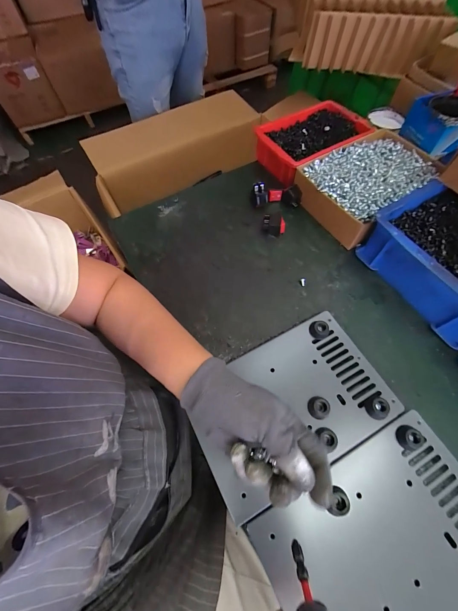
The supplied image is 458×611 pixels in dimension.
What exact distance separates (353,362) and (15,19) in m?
2.51

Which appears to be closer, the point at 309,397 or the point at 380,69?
the point at 309,397

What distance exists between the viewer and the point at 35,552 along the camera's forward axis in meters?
0.14

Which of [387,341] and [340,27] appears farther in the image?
[340,27]

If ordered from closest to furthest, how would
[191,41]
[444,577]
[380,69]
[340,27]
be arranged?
[444,577]
[340,27]
[380,69]
[191,41]

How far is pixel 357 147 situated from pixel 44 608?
2.191 feet

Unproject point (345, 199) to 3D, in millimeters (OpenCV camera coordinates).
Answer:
(183, -167, 398)

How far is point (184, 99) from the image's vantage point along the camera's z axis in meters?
0.87

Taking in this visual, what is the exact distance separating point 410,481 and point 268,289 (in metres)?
0.28

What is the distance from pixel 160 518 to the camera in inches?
13.07

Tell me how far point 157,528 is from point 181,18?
44.49 inches

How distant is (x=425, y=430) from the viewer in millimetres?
289

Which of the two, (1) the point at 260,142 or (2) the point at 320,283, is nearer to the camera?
(2) the point at 320,283

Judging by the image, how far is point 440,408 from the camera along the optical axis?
1.033 feet

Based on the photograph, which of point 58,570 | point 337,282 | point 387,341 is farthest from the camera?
point 337,282

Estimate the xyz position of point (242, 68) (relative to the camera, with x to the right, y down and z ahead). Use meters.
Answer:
(0.116, -1.982, 2.115)

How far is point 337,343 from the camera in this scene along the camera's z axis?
337mm

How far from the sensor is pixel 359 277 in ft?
1.31

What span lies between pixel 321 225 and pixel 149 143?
594 millimetres

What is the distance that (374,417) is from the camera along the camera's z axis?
29.4 cm

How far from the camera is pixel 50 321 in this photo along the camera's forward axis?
20.8 cm

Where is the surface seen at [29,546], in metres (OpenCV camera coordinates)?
(-0.104, 0.126, 0.133)

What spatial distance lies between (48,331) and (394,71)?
0.98m
